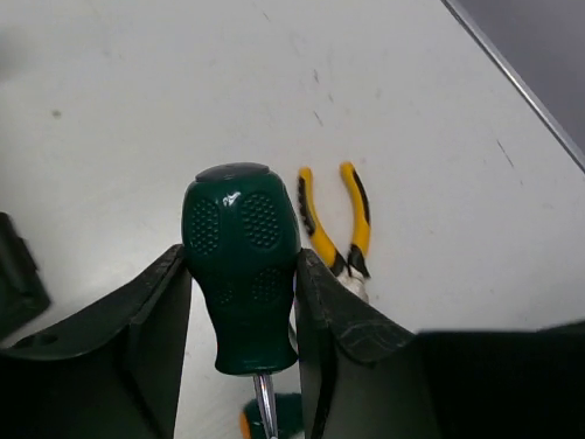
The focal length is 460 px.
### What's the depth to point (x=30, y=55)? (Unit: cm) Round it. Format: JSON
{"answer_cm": 39}

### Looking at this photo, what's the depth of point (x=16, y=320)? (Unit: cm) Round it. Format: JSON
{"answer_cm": 20}

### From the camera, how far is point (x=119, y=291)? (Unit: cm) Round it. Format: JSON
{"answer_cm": 10}

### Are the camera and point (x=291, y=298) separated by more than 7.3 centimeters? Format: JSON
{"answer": true}

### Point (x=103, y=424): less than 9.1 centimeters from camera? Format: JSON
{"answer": true}

